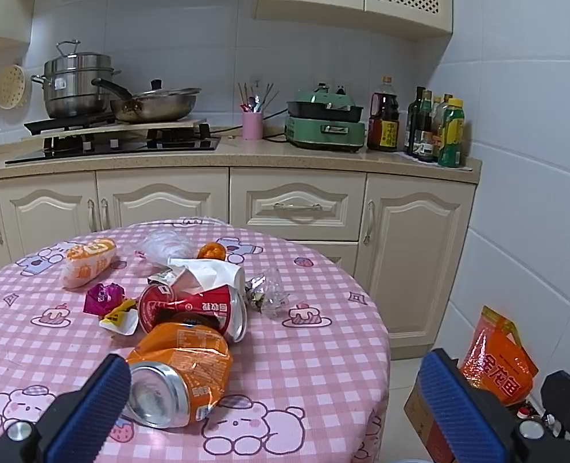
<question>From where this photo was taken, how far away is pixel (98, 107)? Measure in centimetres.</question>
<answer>114.5 cm</answer>
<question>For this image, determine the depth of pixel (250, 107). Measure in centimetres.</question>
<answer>135.1 cm</answer>
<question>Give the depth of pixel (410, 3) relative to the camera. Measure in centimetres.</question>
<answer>108.3 cm</answer>
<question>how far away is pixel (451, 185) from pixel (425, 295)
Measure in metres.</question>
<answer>0.418 m</answer>
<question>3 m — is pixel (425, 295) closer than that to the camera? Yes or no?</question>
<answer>yes</answer>
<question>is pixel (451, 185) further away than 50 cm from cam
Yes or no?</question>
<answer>yes</answer>
